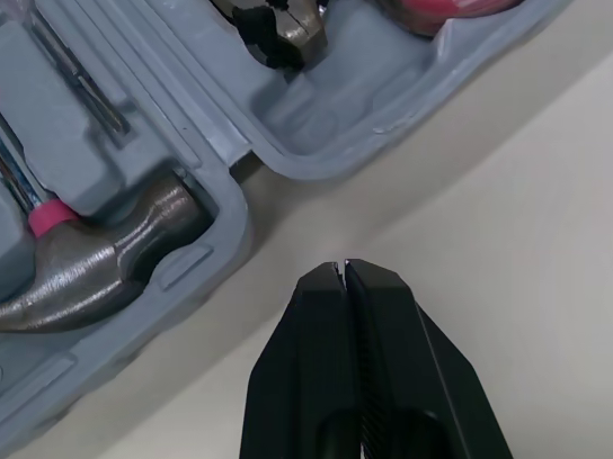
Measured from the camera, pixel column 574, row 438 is 10.6 centimeters away.
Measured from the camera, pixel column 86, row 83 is 12.7 centimeters away.
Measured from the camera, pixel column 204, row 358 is 12.0 centimeters away.
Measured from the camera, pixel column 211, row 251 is 10.7 centimeters away.
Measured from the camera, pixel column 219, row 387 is 11.8 centimeters away.
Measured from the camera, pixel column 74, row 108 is 12.4 centimeters away.
